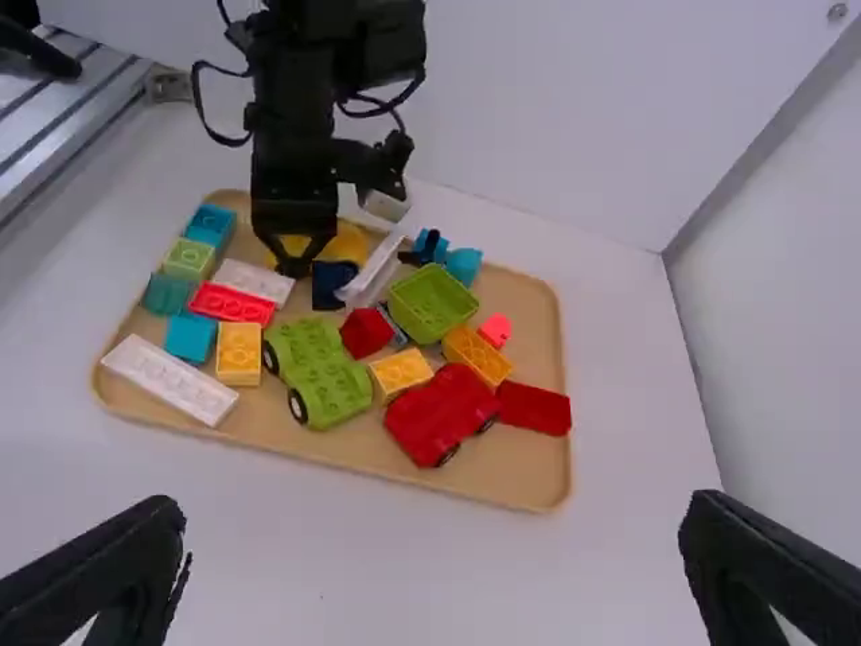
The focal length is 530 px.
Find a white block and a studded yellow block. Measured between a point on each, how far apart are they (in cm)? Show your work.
White block: pixel (136, 360), depth ≈ 39.0 cm
Studded yellow block: pixel (237, 357), depth ≈ 40.6 cm
Difference across the image ≈ 7.0 cm
Depth difference = 40.6 - 39.0 = 1.6 cm
Total distance = sqrt(difference across the image^2 + depth difference^2) = sqrt(7.0^2 + 1.6^2) = 7.2 cm
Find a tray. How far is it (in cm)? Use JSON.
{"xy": [509, 467], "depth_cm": 43.7}
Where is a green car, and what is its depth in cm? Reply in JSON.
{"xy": [330, 384], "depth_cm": 41.2}
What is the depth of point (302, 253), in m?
0.471
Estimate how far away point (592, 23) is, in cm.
51.8
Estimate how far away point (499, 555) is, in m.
0.392
